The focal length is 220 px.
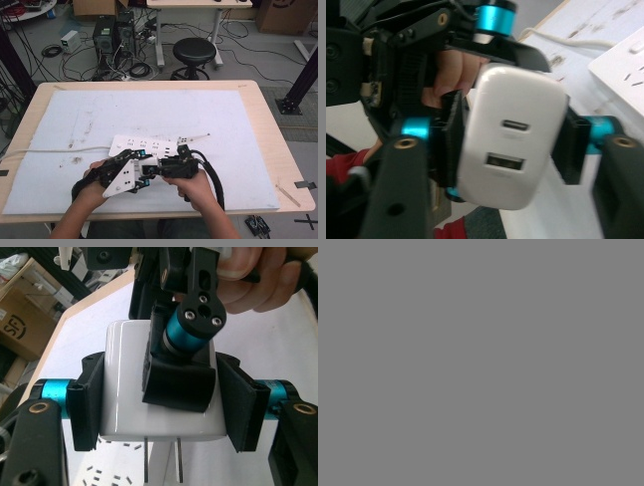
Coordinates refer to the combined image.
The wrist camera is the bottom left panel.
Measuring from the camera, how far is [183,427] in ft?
0.252

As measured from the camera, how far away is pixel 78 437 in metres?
0.071

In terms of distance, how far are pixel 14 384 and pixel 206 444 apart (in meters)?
2.899

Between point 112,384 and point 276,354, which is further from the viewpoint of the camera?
point 276,354

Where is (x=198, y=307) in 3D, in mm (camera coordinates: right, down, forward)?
(15, -23, 84)

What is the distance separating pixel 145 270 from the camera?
0.496ft

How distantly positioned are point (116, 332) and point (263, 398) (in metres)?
0.058

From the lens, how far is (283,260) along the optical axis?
5.24 inches

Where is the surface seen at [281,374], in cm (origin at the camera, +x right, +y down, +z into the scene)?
(10.8, 0.8, 20.0)

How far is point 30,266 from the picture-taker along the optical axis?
2173mm

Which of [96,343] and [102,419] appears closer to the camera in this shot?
[102,419]

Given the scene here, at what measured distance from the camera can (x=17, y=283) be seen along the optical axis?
255.4 cm

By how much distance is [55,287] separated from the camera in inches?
91.66

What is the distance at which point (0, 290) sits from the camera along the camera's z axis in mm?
2493

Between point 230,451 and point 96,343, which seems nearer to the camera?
point 230,451

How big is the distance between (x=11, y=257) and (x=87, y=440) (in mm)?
2794

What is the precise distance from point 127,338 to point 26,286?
324.3cm
